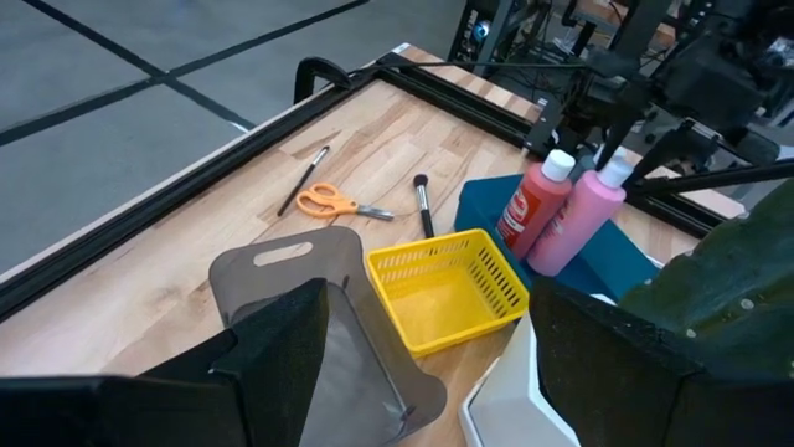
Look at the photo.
Against the pink bottle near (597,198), is the yellow basket near (453,293) positioned right or left in this shot?

left

Say right or left: which way should the white cap near (558,165) move to be centred horizontally in this photo?

left

As seen in the frame, should the yellow basket near (453,293) be carried up or down to reach the white cap near (558,165)?

up

gripper goes 39 centimetres forward, fingertips short of the pink bottle? Answer yes or no.

No

